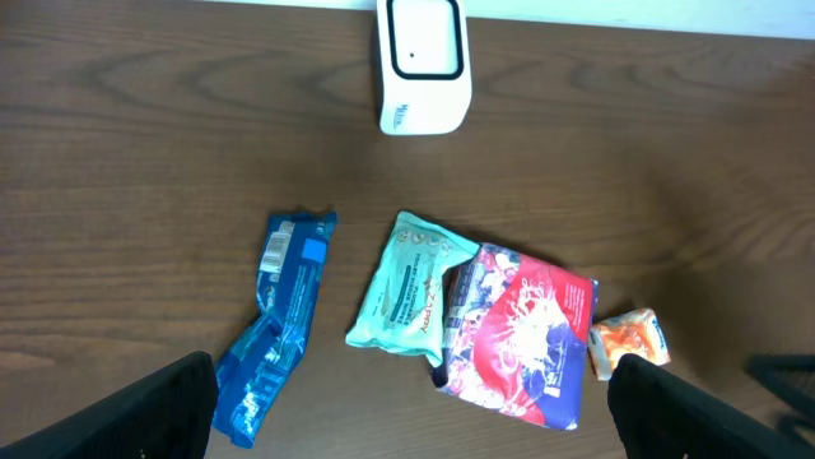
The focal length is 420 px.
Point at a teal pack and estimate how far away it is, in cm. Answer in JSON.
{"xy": [397, 327], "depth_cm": 33.5}
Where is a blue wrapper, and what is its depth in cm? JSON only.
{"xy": [259, 362], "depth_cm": 30.3}
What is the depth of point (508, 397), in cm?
31.6
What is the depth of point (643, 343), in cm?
38.1
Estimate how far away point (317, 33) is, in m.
0.447
